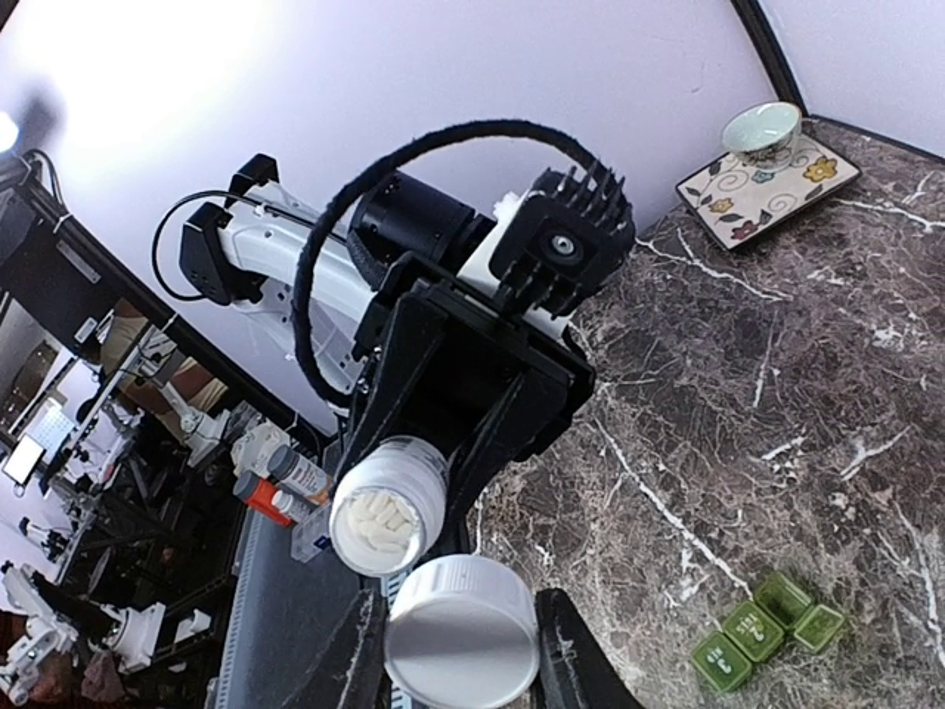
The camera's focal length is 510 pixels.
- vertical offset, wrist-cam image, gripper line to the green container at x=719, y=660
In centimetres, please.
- down: 20.6 cm
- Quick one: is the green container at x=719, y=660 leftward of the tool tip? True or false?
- false
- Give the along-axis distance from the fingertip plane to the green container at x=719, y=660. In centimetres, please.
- around 8.8 cm
